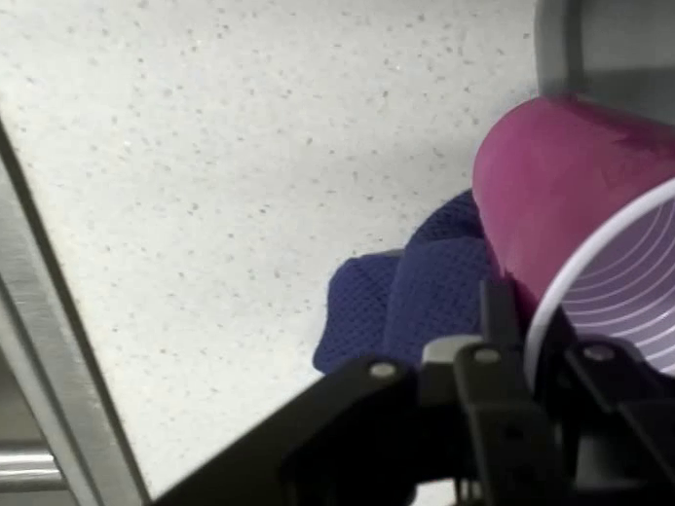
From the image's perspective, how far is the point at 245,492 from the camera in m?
0.094

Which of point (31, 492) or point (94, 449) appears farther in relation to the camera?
point (31, 492)

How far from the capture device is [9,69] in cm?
30.4

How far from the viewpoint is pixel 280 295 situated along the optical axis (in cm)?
36.6

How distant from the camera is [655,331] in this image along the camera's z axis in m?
0.213

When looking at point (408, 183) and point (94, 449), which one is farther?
point (94, 449)

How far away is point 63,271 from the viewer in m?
0.362

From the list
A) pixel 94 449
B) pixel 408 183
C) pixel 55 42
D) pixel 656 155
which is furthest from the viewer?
pixel 94 449

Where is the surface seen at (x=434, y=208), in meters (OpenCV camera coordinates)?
(0.046, -0.021, 0.333)

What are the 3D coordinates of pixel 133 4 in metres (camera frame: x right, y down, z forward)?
(-0.080, -0.098, 0.285)

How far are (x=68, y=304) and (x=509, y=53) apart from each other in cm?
25.1

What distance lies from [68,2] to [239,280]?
14.7 cm

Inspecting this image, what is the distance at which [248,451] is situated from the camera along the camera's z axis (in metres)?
0.102

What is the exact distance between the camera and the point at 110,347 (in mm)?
392

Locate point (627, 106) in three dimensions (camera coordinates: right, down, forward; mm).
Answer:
(124, -62, 295)

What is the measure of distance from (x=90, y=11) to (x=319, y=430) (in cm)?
23.9

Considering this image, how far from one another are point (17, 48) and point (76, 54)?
0.024 m

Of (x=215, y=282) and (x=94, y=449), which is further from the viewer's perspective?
(x=94, y=449)

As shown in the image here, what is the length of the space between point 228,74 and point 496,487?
246 millimetres

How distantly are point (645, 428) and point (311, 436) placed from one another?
47mm

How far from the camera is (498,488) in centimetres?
8.6

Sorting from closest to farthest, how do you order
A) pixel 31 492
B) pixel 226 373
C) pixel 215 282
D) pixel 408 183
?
pixel 408 183
pixel 215 282
pixel 226 373
pixel 31 492

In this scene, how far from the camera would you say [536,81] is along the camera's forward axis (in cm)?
29.4
